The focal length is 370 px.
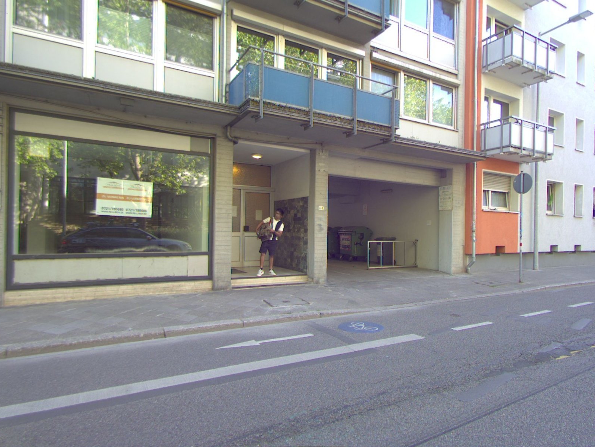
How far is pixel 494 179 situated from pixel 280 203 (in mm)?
8076

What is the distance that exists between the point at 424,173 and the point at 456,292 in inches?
181

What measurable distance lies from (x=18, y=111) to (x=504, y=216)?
46.1ft

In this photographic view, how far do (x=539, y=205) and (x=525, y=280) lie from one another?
5195 millimetres

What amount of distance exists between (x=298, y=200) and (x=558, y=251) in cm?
1236

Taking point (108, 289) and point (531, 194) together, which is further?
point (531, 194)

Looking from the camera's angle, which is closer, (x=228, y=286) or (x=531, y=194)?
(x=228, y=286)

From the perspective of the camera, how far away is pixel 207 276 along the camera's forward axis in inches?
324

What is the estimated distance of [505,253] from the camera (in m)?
13.4

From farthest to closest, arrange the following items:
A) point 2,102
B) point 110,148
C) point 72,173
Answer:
point 72,173 → point 110,148 → point 2,102

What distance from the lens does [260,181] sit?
11.5 metres

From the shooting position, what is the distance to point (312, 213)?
9408 mm

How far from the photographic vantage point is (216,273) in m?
8.20

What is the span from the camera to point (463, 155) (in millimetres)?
11066

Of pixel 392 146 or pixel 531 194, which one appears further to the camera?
pixel 531 194

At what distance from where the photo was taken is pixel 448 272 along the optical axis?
11.7m

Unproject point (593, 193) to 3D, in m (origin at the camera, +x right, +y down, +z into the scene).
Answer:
(14.00, -1.36, 16.75)

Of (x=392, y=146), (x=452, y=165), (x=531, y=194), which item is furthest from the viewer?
(x=531, y=194)

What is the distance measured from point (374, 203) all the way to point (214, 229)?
29.4ft

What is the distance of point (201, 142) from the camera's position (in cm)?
818

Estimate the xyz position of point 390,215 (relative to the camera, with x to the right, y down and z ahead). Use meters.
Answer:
(3.77, -0.30, 14.61)

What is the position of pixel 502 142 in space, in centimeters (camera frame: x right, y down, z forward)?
(654, -247, 1141)

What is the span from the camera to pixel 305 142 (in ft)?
30.8
